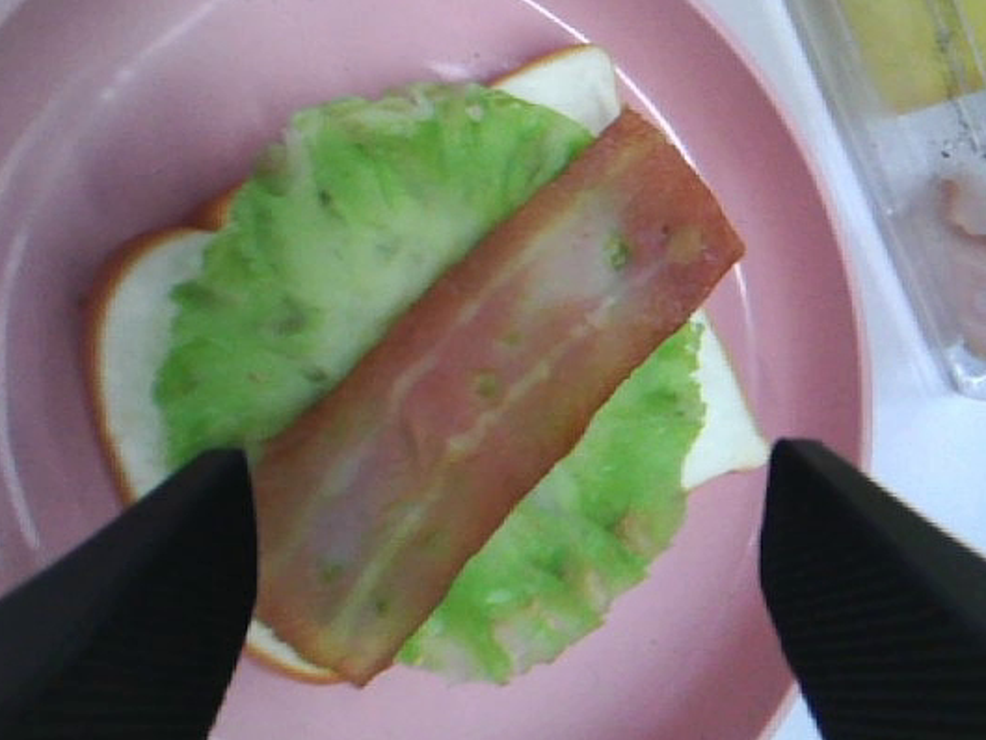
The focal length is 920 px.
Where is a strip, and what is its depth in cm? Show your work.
Location: (391, 480)
Endpoints: (267, 623), (676, 151)
Size in pixels = sqrt((676 - 267)**2 + (623 - 151)**2) = 625 px
Actual size ~ 12.4 cm
Depth = focal length * actual size / size in pixels = 920 * 12.4 / 625 = 18.3 cm
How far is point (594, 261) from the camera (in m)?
0.19
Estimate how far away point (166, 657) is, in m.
0.09
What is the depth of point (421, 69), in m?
0.21
